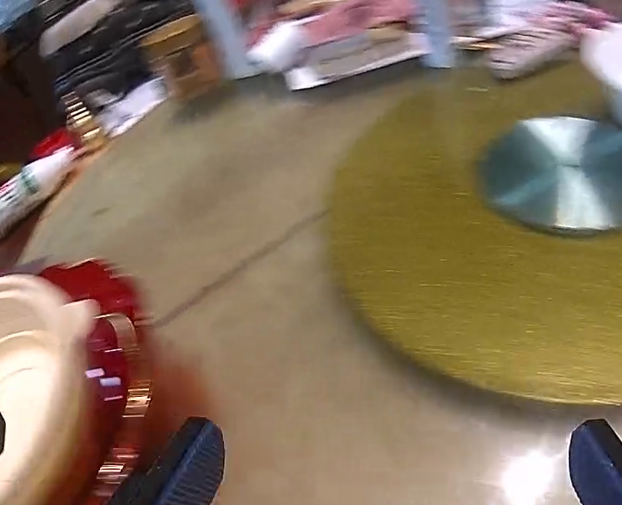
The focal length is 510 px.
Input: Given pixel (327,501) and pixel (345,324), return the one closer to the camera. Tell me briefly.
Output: Pixel (327,501) sits closer.
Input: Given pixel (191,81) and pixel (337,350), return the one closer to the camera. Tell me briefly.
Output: Pixel (337,350) sits closer.
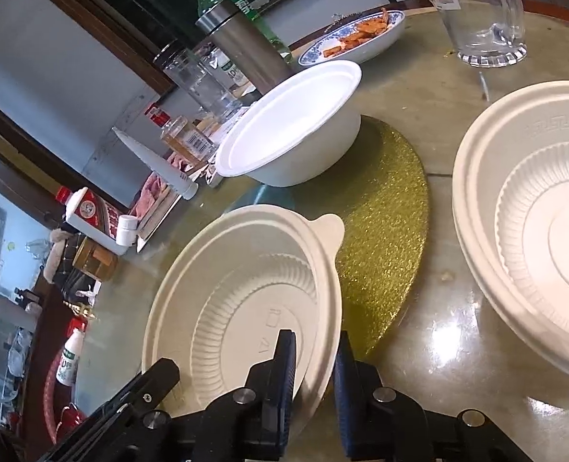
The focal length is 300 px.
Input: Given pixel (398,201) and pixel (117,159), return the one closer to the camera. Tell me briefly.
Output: Pixel (398,201) sits closer.
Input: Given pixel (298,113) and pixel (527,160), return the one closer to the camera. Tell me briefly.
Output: Pixel (527,160) sits closer.
